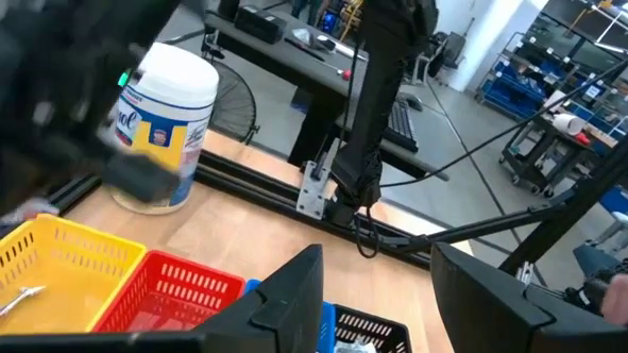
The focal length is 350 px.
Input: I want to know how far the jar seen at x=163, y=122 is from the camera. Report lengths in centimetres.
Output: 40.5
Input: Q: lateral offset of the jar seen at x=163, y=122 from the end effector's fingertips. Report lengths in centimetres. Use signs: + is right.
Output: -22.4
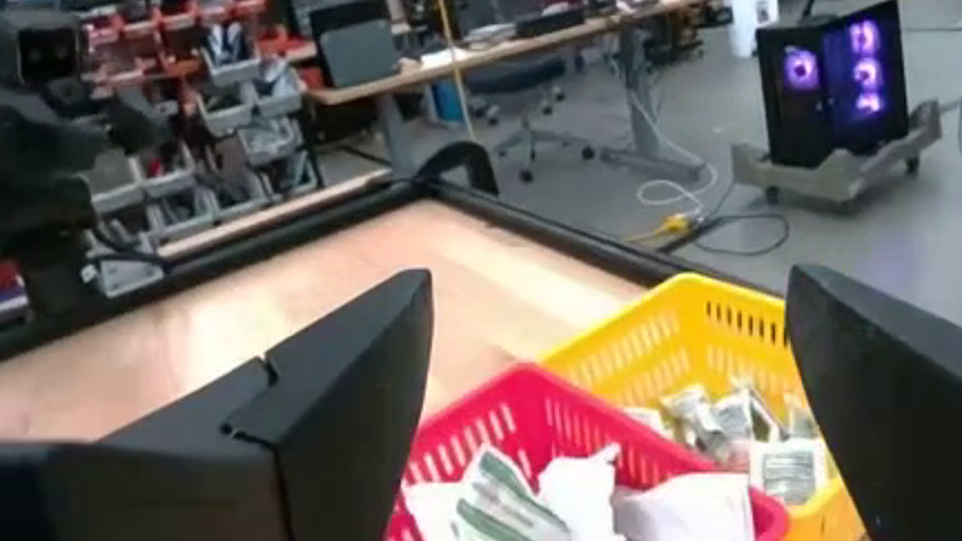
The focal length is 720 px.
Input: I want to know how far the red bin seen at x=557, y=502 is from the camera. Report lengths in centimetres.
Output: 27.3
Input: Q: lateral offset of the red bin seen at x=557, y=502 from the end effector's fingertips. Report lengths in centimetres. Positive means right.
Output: -0.3
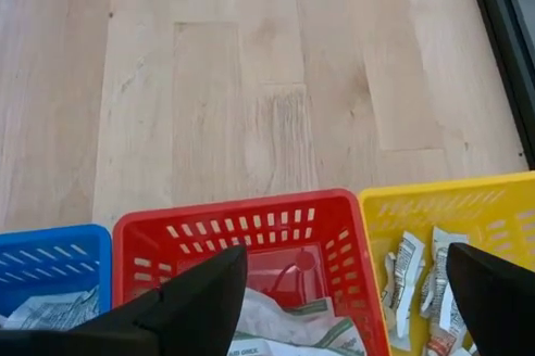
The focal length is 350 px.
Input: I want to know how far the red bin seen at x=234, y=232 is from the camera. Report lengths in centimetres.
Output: 18.7
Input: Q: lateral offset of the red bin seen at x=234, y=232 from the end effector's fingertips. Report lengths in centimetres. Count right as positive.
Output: -5.1
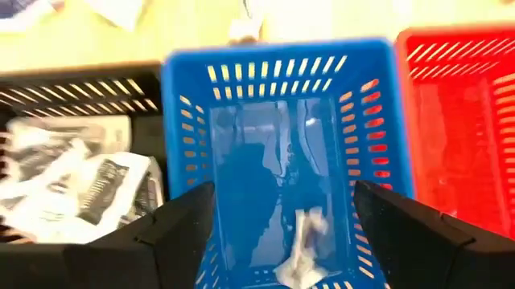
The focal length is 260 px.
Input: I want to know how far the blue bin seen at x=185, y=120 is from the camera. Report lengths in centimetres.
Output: 13.0
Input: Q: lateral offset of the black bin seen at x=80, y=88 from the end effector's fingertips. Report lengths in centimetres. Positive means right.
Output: -10.1
